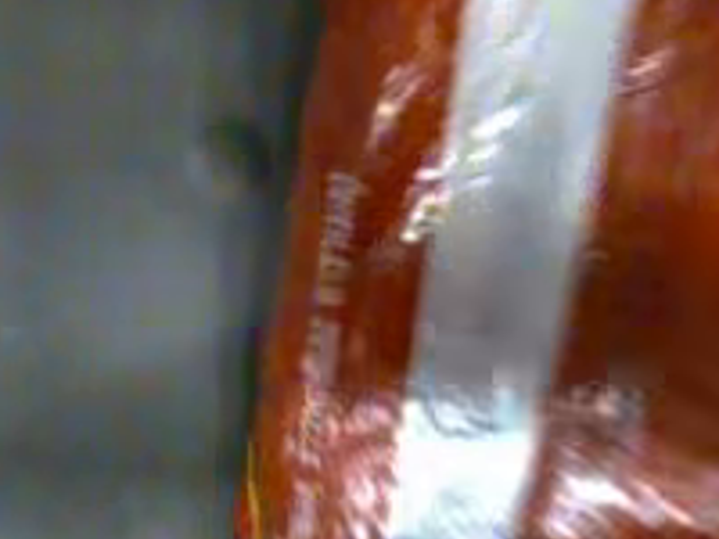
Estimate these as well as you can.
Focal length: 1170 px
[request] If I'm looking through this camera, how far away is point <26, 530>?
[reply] 0.106 meters, roughly.
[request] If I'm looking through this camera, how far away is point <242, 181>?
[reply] 0.095 meters, roughly.
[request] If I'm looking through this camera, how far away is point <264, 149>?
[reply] 0.094 meters, roughly.
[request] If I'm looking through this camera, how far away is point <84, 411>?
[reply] 0.102 meters, roughly.
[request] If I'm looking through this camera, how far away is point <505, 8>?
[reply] 0.084 meters, roughly.
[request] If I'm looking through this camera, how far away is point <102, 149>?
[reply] 0.095 meters, roughly.
